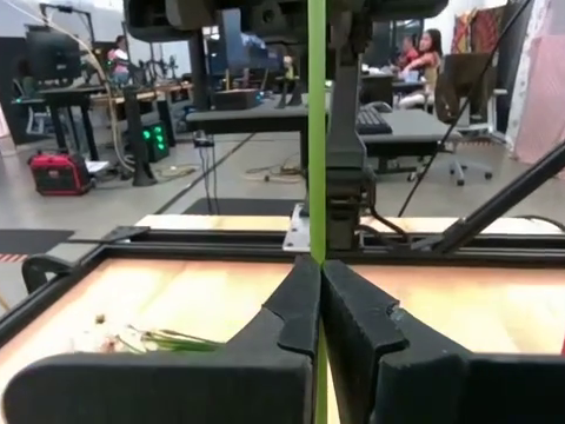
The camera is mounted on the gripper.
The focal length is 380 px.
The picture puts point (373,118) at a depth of 1.216m.
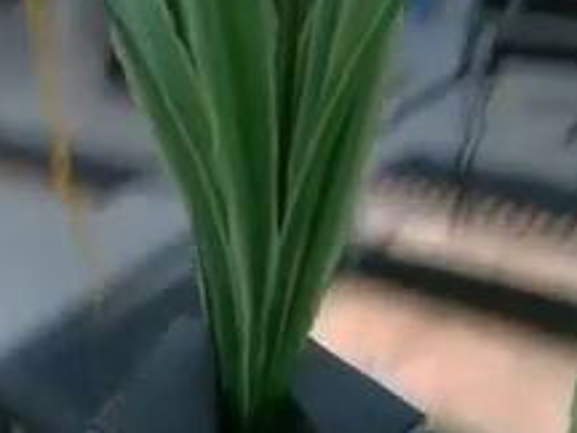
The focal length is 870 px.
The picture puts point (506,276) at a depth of 0.901m.
